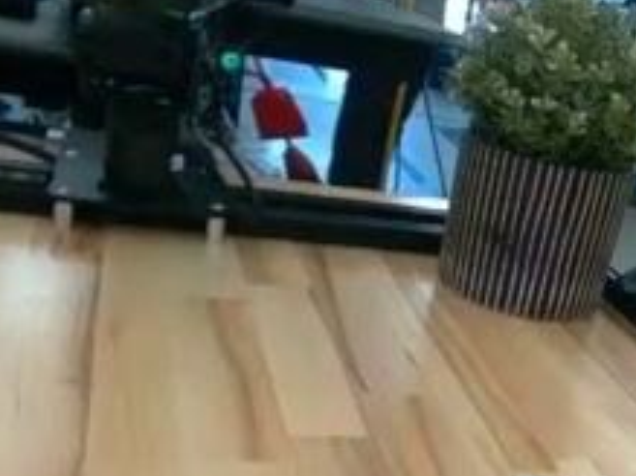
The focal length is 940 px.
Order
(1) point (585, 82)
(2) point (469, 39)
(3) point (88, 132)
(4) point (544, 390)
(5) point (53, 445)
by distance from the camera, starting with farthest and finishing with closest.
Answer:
(3) point (88, 132) → (2) point (469, 39) → (1) point (585, 82) → (4) point (544, 390) → (5) point (53, 445)

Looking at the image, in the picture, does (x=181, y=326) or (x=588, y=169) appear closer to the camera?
(x=181, y=326)

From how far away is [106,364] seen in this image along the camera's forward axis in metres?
0.52

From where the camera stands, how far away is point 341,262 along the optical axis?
0.73 meters

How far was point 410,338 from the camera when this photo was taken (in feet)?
2.00

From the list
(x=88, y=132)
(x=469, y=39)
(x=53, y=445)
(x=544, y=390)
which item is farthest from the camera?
(x=88, y=132)

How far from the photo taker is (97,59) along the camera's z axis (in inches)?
27.92

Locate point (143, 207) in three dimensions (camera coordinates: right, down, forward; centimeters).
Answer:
(-12.3, -2.0, 72.8)

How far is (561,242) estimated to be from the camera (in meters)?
0.66

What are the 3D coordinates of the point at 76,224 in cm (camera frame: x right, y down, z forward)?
(-16.8, -0.6, 71.9)

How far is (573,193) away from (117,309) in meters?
0.31

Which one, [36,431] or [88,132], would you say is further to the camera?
[88,132]

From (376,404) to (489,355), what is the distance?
12.1 cm

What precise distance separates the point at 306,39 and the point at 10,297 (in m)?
0.61

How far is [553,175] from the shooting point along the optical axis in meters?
0.65

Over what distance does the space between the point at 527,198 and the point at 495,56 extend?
10.0 centimetres

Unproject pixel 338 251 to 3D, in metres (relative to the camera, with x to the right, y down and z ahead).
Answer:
(0.019, 0.012, 0.756)

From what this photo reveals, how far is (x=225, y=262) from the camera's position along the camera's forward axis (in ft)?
2.28

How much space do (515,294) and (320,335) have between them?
0.17 m

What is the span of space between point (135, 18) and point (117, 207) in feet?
0.43

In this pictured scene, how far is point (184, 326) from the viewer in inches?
22.71

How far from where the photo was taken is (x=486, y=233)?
68.0 cm
